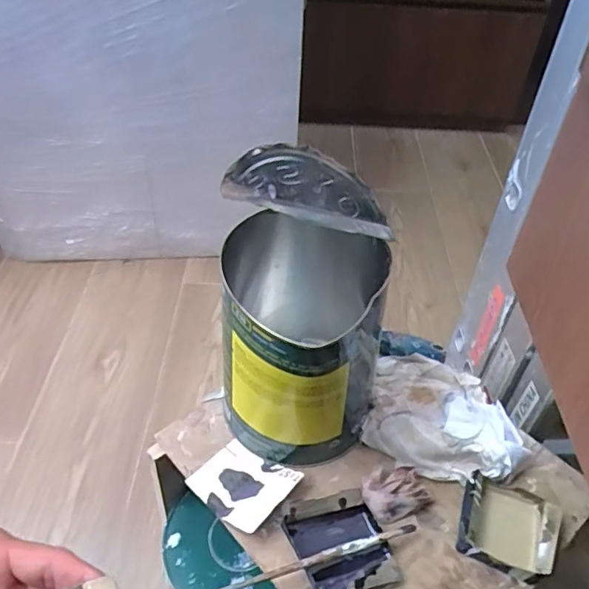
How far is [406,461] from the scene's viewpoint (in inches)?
22.17

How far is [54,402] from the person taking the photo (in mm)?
967

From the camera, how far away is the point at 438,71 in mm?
1450

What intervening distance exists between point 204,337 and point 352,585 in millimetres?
661

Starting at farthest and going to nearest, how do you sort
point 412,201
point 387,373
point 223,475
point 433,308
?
point 412,201
point 433,308
point 387,373
point 223,475

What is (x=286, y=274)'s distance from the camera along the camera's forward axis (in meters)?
0.595

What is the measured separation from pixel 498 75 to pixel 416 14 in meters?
0.385

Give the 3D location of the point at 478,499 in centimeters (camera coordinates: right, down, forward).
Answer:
(17.1, 19.1, 51.9)

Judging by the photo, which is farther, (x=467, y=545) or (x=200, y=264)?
(x=200, y=264)

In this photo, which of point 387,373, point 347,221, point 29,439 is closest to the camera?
point 347,221

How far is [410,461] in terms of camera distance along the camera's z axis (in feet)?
1.840

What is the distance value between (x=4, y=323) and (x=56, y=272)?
0.456 ft

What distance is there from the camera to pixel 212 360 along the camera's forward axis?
1.007 metres

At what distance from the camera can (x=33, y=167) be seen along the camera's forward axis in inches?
38.82

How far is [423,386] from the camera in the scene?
2.052ft

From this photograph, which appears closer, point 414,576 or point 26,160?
point 414,576

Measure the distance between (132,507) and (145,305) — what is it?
40.7cm

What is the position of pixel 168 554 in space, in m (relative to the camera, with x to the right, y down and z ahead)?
(-0.137, 0.284, 0.609)

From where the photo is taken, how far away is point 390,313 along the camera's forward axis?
117.6cm

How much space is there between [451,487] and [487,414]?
0.084 meters

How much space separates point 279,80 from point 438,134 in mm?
744

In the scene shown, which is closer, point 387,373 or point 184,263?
point 387,373

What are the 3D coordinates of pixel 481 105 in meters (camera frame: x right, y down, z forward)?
(0.532, -0.536, 1.581)
